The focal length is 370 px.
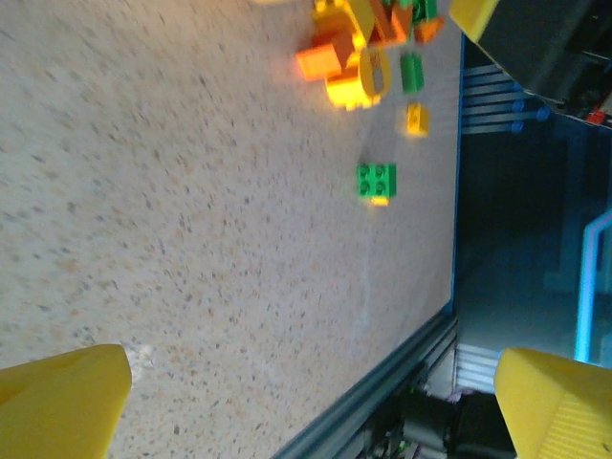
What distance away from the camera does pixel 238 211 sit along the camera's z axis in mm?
233

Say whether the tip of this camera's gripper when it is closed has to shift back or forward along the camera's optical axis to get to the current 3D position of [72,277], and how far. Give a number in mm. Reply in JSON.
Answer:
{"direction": "forward", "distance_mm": 62}

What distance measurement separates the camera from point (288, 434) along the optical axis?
289 millimetres

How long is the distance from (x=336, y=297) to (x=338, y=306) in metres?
0.01

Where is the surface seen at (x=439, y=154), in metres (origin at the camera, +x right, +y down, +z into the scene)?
(0.210, -0.117, 0.583)

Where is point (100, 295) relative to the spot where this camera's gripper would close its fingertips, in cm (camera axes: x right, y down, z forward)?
(-9.3, -0.5, 7.2)

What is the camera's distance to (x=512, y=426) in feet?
0.28

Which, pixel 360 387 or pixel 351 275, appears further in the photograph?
pixel 360 387

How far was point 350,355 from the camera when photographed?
1.212ft

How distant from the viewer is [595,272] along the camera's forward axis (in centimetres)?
61.6

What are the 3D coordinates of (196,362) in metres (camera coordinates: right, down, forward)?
(-0.062, 0.076, 0.212)

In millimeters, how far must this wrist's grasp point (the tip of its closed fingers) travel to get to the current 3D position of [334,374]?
271

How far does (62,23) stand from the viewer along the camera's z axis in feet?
0.48

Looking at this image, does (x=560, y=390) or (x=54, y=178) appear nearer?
(x=560, y=390)

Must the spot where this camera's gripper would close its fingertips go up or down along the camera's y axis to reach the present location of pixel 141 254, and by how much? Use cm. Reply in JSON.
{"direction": "up", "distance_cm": 2.2}

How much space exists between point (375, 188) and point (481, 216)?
17.82 inches

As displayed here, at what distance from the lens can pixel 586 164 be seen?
2.009 ft

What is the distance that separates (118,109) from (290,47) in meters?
0.14

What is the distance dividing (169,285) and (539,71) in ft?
0.66

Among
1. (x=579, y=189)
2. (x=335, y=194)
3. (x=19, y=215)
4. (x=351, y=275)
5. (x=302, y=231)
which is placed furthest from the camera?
(x=579, y=189)

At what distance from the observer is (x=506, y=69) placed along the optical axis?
16.7 centimetres

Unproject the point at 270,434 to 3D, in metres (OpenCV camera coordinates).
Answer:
(-0.026, 0.150, 0.271)

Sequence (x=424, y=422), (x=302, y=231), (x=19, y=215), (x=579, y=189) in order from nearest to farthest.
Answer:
1. (x=19, y=215)
2. (x=302, y=231)
3. (x=424, y=422)
4. (x=579, y=189)

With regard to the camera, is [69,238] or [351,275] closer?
[69,238]

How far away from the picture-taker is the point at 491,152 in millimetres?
694

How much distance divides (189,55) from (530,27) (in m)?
0.16

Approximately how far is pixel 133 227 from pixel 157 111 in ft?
0.19
